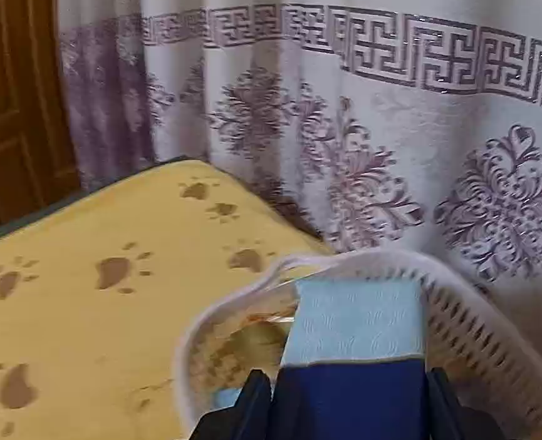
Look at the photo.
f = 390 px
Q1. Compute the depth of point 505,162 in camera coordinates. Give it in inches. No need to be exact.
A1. 10

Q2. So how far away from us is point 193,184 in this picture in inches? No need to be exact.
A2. 18

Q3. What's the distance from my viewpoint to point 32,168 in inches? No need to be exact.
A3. 43

